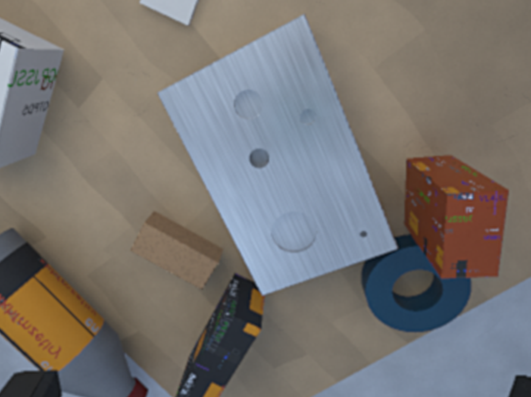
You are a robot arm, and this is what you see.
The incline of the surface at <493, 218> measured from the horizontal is 0°.
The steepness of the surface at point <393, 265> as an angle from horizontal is 0°.
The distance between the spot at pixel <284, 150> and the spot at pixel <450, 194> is 9 cm.
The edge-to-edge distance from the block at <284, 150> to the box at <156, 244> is 2 cm.
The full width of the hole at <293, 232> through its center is 3 cm.
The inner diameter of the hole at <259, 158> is 1 cm.
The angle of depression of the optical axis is 71°.
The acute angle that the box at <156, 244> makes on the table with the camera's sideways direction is 30°.
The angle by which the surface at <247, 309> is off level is 90°.
